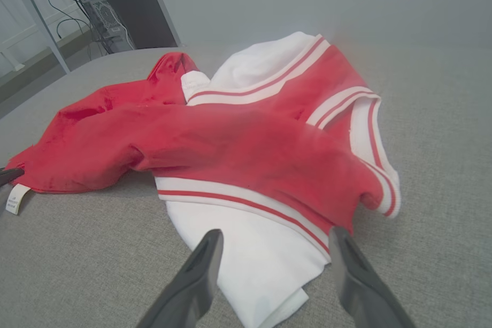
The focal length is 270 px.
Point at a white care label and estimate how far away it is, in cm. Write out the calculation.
Pixel: (22, 189)
Endpoints: (9, 212), (23, 185)
Span in pixels = sqrt((23 - 9)**2 + (212 - 185)**2) = 30 px
Actual span ~ 3.0 cm
Depth = focal length * actual span / span in pixels = 270 * 3.0 / 30 = 27.0 cm
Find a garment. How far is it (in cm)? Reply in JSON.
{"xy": [262, 152], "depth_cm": 16.0}
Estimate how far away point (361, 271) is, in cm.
8.1
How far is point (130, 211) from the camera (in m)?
0.219
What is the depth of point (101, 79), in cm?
45.8
